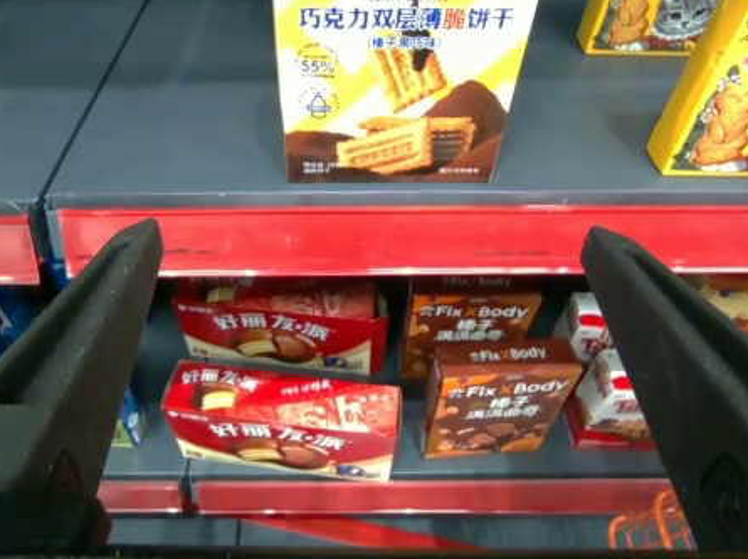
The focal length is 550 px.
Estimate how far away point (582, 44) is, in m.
0.39
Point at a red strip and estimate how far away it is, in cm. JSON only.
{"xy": [370, 532], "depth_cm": 60.1}
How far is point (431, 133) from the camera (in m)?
0.27
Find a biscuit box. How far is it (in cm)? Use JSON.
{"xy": [308, 425], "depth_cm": 50.6}
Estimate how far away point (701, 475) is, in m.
0.08
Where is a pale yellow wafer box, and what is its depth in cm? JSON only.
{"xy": [400, 24], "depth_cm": 22.8}
